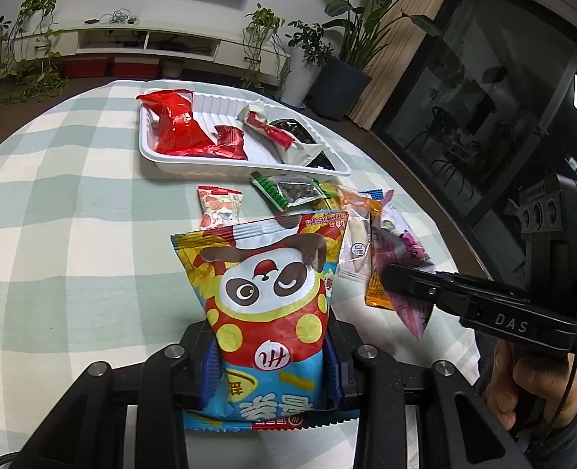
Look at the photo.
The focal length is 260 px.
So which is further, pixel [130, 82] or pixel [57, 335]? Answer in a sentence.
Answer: Given pixel [130, 82] and pixel [57, 335], the farther one from the lens is pixel [130, 82].
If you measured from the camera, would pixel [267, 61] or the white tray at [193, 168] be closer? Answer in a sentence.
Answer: The nearer to the camera, of pixel [267, 61] and the white tray at [193, 168], is the white tray at [193, 168].
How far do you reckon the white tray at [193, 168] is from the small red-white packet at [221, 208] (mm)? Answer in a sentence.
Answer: The vector from the white tray at [193, 168] to the small red-white packet at [221, 208] has a length of 67 millimeters.
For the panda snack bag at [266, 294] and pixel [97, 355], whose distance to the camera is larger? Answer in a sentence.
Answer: Out of the panda snack bag at [266, 294] and pixel [97, 355], the one further from the camera is pixel [97, 355].
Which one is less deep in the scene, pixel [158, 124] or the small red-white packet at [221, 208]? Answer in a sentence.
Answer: In this photo, of pixel [158, 124] and the small red-white packet at [221, 208], the one closer to the camera is the small red-white packet at [221, 208].
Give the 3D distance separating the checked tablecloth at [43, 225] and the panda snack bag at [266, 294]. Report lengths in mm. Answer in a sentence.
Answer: The straight-line distance between the checked tablecloth at [43, 225] and the panda snack bag at [266, 294] is 218 millimeters.
